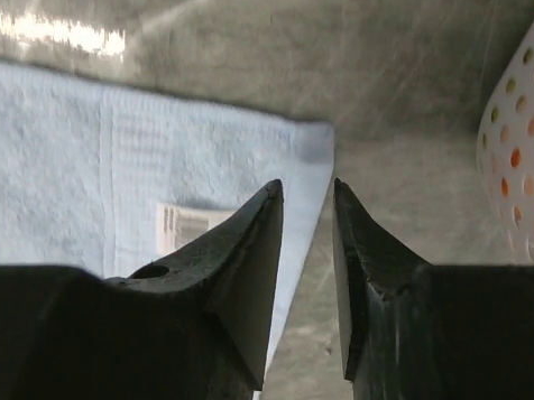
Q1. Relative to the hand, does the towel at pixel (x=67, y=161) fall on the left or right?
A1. left

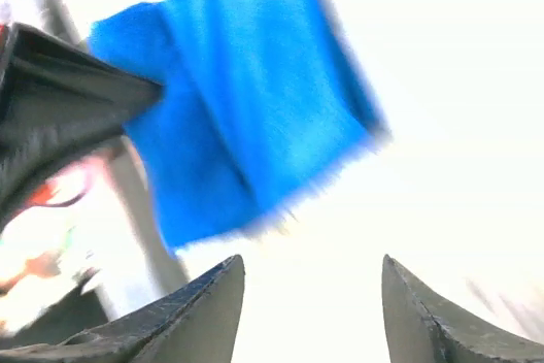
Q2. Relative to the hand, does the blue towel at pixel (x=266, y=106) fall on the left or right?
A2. left

